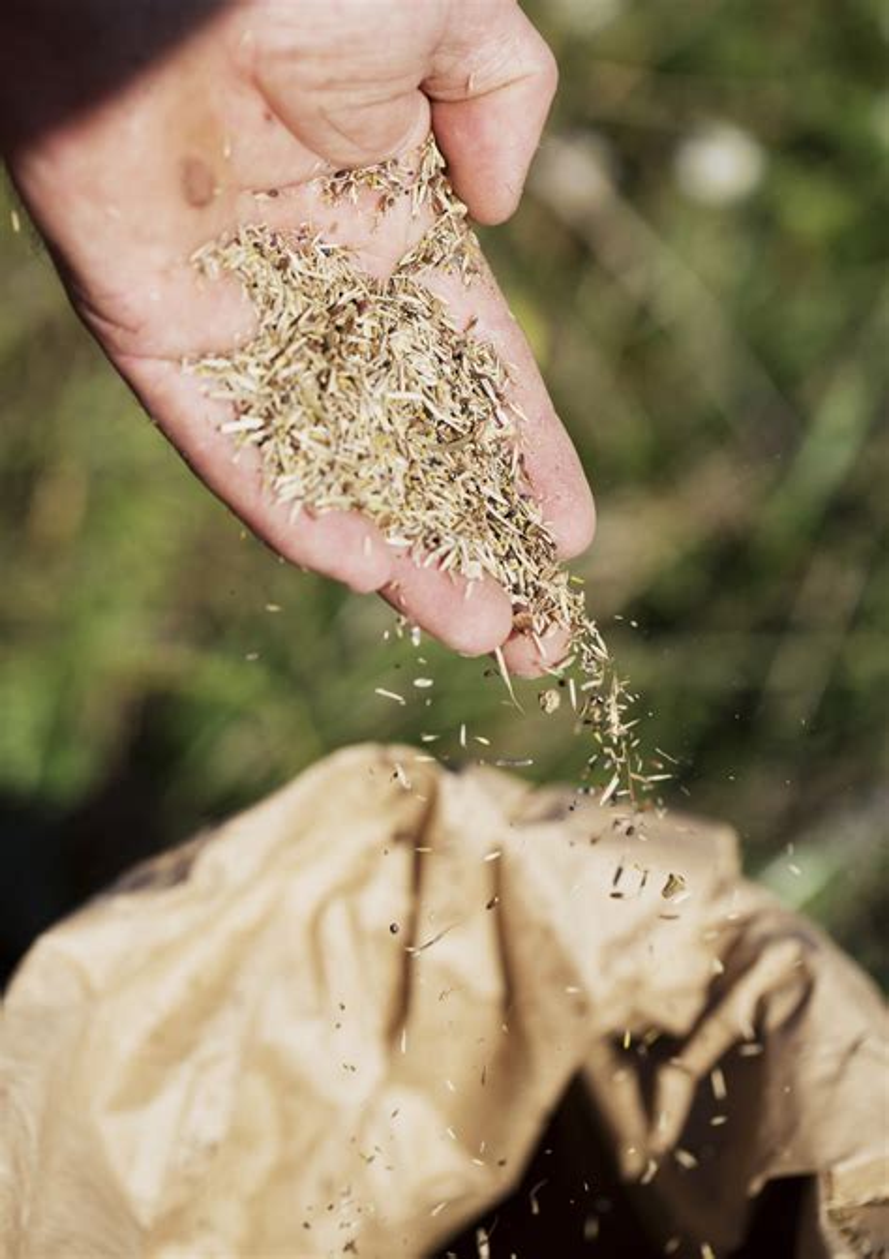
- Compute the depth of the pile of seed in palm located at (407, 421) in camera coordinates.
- 0.510m
